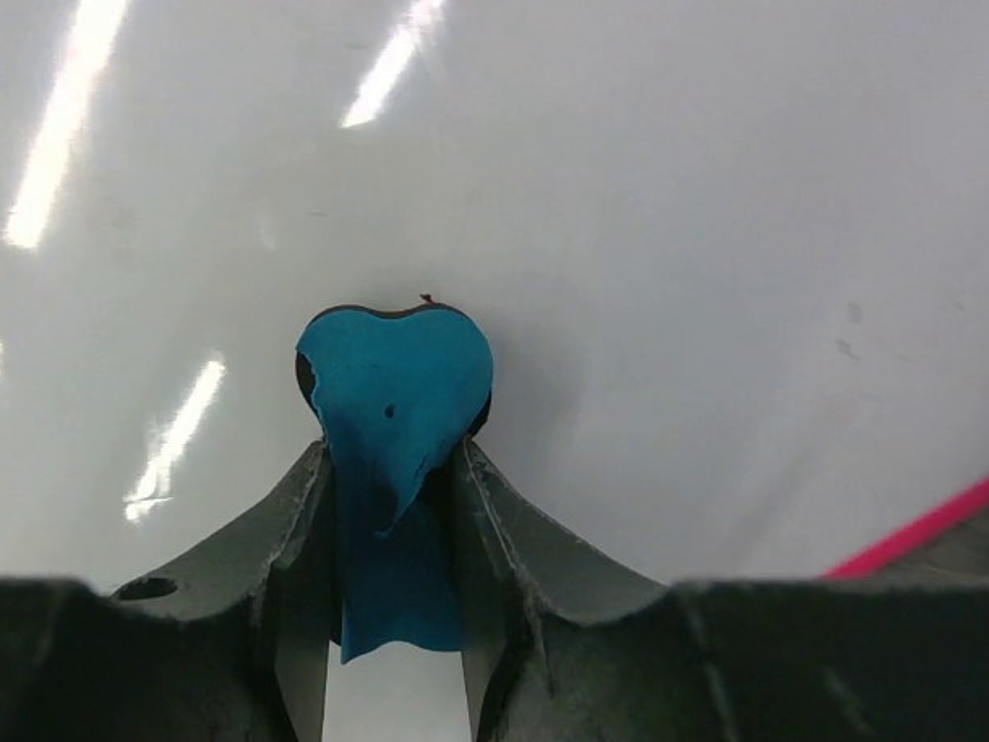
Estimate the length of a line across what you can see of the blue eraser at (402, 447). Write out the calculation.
Actual size ≈ 6.3 cm
Opposite edges: (389, 313), (423, 646)
Apparent size = √((423 - 389)² + (646 - 313)²) = 335 px
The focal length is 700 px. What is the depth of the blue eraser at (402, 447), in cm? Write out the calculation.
Depth = focal length · actual size / apparent size = 700 · 6.3 / 335 = 13.2 cm
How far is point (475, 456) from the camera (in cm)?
13.1
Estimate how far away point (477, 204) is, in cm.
14.9
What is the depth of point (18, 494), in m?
0.171
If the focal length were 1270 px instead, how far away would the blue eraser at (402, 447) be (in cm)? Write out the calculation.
Depth = focal length · actual size / apparent size = 1270 · 6.3 / 335 = 23.9 cm
